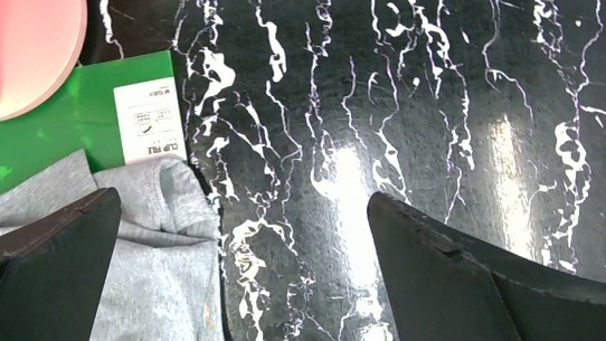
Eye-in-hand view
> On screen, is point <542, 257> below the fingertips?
yes
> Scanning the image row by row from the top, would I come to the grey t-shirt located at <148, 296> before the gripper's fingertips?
no
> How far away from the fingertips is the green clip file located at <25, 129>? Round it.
approximately 30 cm
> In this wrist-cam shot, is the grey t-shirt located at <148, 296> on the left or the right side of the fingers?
left
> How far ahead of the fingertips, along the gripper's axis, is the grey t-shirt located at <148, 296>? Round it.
approximately 4 cm
